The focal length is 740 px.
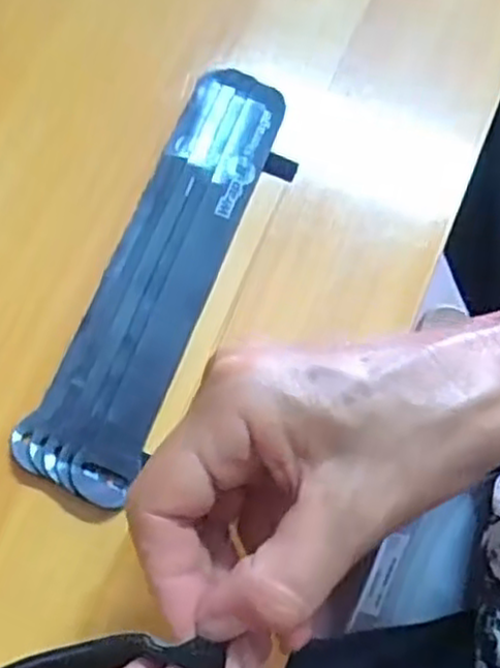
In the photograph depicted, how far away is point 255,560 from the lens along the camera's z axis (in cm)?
19.5

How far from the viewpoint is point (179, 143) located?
341 mm

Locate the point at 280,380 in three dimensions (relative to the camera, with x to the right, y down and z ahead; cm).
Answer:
(0.8, 1.3, 20.1)

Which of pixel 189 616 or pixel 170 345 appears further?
pixel 170 345

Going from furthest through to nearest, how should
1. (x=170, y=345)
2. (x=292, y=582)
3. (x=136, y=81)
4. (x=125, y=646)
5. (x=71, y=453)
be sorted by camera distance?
1. (x=136, y=81)
2. (x=170, y=345)
3. (x=71, y=453)
4. (x=125, y=646)
5. (x=292, y=582)

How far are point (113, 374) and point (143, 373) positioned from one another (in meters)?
0.013

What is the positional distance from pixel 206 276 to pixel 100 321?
0.050 metres

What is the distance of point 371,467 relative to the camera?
0.642ft

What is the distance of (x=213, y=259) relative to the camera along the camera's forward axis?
0.328 meters

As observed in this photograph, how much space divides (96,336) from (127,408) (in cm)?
3.4

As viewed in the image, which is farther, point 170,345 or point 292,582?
point 170,345

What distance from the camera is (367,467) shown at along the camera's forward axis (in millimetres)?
196

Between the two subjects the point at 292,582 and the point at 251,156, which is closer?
the point at 292,582

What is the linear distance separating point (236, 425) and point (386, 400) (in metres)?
0.040

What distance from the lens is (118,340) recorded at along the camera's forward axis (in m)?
0.310

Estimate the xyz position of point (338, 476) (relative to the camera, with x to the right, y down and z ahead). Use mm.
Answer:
(23, 38, 198)

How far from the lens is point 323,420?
198 millimetres

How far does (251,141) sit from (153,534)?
0.651 ft

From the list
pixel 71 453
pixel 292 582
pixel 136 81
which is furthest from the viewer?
pixel 136 81

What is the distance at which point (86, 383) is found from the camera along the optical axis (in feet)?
0.990

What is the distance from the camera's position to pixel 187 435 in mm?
203

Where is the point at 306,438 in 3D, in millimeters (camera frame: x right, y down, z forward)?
(15, 28, 199)
